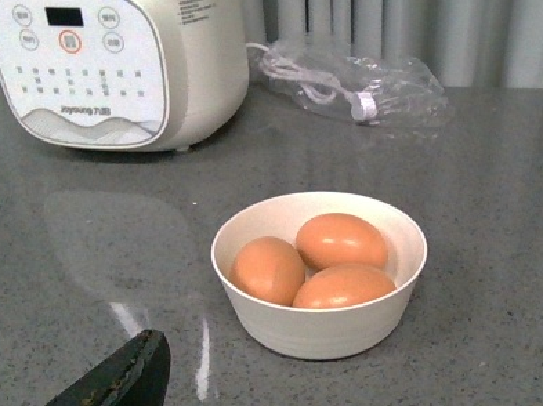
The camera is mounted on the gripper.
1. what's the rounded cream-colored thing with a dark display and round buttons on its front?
it looks like an electric cooker, probably a rice cooker.
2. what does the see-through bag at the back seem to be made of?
clear thin plastic
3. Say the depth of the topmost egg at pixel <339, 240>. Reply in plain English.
Roughly 323 mm.
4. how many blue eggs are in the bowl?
the eggs in the bowl aren't blue, they're brown, and you can see three of them.
